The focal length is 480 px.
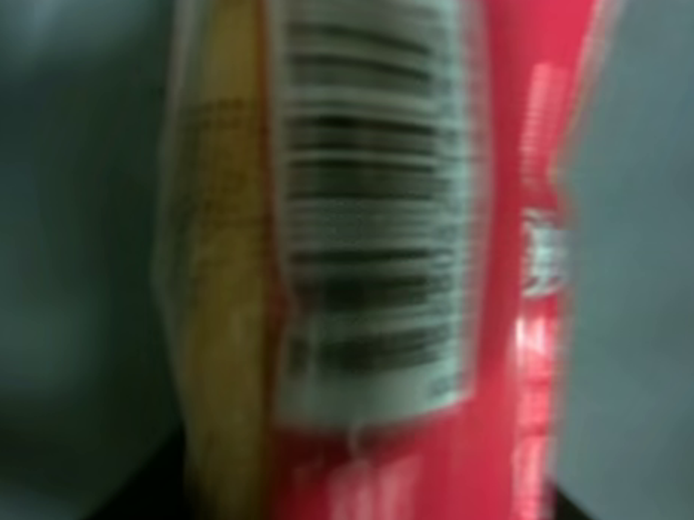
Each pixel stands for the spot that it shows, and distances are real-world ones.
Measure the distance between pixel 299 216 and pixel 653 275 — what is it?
0.092 metres

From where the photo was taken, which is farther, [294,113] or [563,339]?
[563,339]

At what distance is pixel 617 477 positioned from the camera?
0.368ft

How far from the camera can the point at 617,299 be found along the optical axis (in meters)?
0.109

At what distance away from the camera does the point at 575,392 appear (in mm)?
109

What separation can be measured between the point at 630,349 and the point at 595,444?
0.023m

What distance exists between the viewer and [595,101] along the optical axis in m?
0.105

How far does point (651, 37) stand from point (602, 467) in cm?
9.4

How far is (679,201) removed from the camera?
0.110 m

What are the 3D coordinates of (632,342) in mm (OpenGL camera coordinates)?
(63, -18, -110)

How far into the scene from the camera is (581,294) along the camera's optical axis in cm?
10.7

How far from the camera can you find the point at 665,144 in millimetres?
108

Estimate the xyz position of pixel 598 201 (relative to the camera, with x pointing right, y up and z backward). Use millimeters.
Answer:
(54, 13, -106)

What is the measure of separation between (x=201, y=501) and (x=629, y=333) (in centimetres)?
9.7

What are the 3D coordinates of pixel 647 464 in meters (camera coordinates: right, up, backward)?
(0.068, -0.047, -0.113)

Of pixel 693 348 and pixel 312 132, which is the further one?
pixel 693 348

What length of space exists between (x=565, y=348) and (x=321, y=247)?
7.7 centimetres

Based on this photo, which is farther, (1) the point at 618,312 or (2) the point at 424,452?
(1) the point at 618,312

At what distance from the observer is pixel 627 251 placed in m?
0.108

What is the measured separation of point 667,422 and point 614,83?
7.7 centimetres

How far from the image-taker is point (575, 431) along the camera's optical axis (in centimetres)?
11.0
